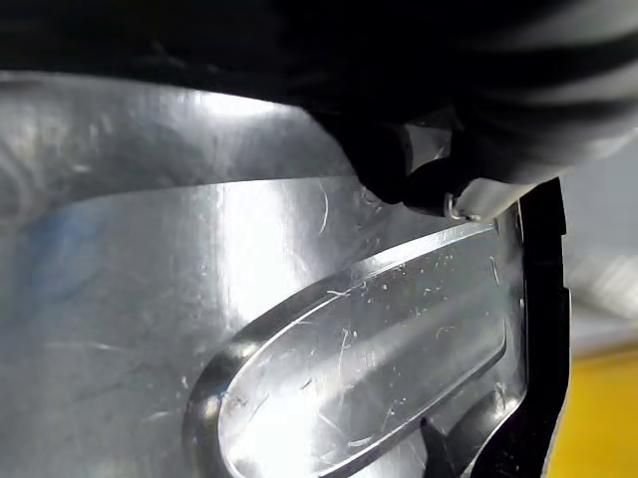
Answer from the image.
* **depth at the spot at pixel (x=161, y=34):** 5.6 cm.
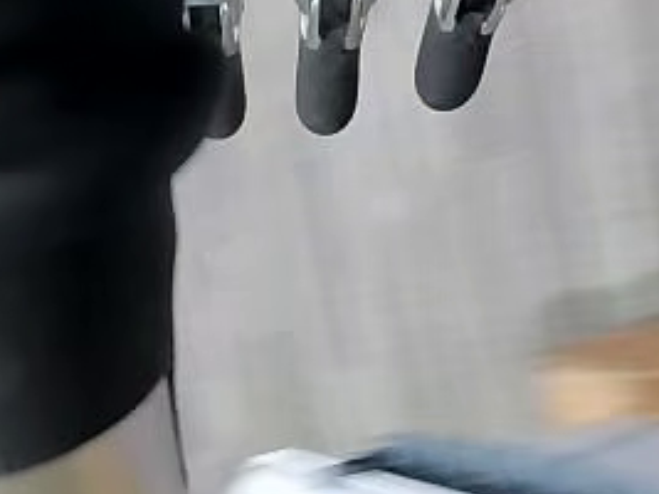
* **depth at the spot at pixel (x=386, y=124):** 94.6 cm.
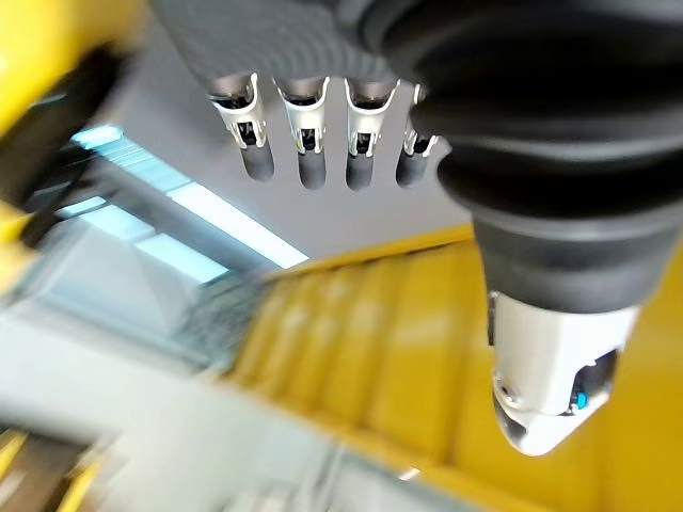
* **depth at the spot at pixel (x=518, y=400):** 12.1 cm.
